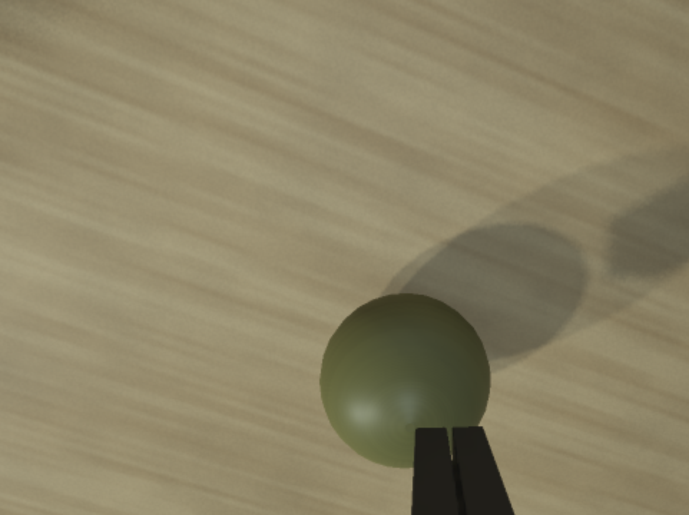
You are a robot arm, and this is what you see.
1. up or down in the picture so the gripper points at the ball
Up.
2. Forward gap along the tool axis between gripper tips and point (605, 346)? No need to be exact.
6 centimetres.
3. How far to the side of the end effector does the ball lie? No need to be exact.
1 centimetre left.
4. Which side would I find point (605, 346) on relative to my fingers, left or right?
Right.
